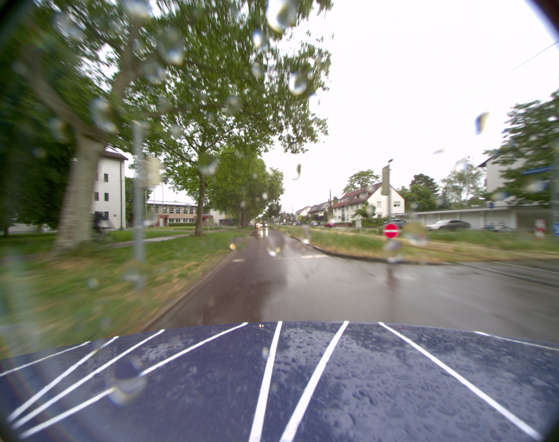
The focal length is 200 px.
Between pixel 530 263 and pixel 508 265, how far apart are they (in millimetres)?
1025

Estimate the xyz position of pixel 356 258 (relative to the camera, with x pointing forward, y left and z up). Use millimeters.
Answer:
(7608, -2947, -1361)

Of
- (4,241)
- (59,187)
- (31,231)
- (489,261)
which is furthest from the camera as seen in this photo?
(31,231)

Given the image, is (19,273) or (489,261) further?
(489,261)

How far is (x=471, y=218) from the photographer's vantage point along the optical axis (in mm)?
23538

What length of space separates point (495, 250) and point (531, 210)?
58.3 ft

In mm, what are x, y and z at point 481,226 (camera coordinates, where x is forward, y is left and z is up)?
(22322, -22878, -372)

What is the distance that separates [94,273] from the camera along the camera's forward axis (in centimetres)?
513

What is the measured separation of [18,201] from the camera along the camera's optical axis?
32.9 ft

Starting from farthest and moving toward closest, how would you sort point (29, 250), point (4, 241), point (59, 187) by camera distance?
point (4, 241)
point (59, 187)
point (29, 250)

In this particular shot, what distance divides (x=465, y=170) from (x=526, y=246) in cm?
4011

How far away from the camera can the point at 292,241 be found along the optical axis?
16.2 meters

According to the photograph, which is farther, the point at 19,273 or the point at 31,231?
the point at 31,231

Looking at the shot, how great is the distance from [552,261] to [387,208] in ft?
142

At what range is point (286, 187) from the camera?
4389cm

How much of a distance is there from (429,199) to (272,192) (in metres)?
59.6

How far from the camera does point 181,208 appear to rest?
74.7 metres

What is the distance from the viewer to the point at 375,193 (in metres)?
46.7

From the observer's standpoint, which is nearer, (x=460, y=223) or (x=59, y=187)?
(x=59, y=187)

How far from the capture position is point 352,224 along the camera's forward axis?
4614 centimetres

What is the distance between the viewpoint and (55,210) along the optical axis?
1202 cm

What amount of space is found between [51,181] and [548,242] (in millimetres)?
24618

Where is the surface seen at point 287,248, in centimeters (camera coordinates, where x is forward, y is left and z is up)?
(1197, -40, -156)
